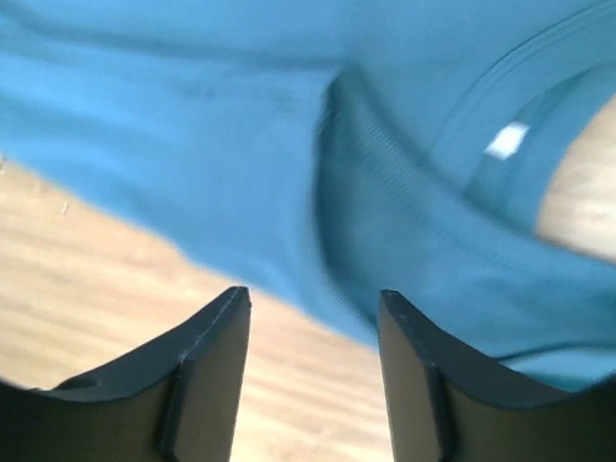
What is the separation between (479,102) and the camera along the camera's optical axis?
18.5 cm

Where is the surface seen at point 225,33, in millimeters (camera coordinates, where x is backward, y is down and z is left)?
(-212, -86, 36)

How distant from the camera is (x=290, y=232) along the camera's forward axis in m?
0.220

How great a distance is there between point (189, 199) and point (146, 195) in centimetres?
2.5

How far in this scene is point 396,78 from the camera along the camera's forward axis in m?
0.193

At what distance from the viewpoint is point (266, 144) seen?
0.217 meters

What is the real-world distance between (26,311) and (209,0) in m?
0.211

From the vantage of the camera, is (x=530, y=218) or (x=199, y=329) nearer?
(x=199, y=329)

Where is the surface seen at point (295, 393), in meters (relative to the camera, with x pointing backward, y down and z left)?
(-0.243, 0.083, 0.007)

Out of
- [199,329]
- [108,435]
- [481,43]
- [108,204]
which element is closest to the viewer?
[108,435]

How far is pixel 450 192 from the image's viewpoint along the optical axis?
196 millimetres

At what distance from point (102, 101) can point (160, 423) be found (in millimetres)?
209

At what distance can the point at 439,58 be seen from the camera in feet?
0.612

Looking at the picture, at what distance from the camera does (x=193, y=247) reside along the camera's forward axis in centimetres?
24.0

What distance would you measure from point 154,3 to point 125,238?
116 millimetres

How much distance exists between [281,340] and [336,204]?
0.076 metres

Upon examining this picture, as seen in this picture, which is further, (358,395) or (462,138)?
(358,395)

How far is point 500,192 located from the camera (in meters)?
0.190

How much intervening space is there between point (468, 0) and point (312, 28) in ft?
0.202

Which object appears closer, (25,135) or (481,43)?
(481,43)

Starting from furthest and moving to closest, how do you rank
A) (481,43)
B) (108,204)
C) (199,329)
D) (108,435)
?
(108,204)
(481,43)
(199,329)
(108,435)

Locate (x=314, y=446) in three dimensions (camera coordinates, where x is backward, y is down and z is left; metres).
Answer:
(-0.247, 0.112, -0.004)

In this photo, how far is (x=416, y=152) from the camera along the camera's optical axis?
19.7cm
